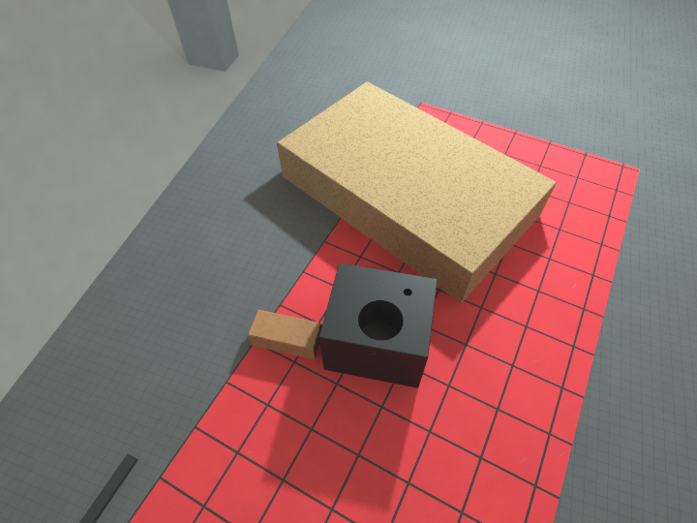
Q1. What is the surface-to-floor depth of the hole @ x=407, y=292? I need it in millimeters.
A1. About 8 millimetres.

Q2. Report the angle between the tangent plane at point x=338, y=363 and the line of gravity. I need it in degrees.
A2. About 0 degrees.

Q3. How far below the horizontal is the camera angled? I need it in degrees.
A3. About 55 degrees.

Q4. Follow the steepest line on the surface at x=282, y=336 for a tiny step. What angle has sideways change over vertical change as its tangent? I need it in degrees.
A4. About 89 degrees.

